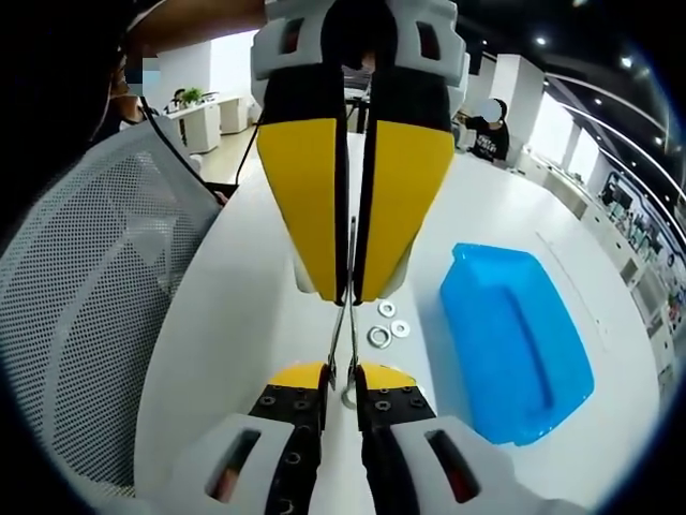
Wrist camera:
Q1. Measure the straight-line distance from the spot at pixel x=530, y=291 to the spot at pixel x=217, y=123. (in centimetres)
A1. 369.5 centimetres

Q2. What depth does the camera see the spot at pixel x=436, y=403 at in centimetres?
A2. 13.0 centimetres

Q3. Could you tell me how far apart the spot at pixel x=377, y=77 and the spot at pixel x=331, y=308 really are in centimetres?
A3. 16.3 centimetres

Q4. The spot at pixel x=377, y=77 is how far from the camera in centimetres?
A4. 4.5 centimetres

